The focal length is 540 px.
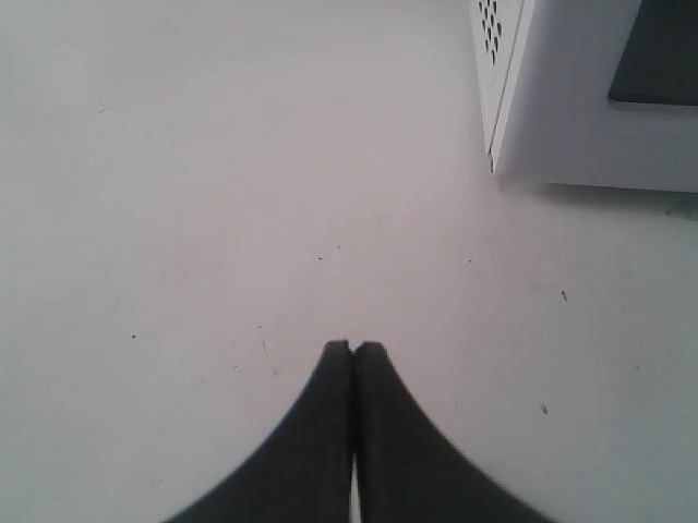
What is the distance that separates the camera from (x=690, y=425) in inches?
9.85

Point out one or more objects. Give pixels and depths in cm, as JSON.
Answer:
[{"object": "microwave", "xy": [567, 98], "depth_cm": 30.9}]

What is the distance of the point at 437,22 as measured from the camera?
0.597m

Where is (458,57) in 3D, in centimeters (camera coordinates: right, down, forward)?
(11.0, -17.8, 53.2)

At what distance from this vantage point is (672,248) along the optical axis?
1.114 feet

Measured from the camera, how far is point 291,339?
11.21 inches

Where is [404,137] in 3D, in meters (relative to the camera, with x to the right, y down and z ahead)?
(0.045, -0.080, 0.429)

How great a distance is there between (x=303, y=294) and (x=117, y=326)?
0.101 meters

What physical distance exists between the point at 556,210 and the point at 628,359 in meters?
0.119

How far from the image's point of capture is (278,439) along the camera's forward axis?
7.8 cm

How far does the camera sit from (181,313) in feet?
0.977

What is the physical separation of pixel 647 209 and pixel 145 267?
0.329 metres

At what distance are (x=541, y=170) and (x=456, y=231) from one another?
6.6 cm

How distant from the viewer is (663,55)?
0.964 feet

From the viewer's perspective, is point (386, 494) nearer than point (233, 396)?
Yes

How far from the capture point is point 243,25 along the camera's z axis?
596 mm

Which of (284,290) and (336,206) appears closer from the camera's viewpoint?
(284,290)

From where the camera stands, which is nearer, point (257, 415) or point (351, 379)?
point (351, 379)
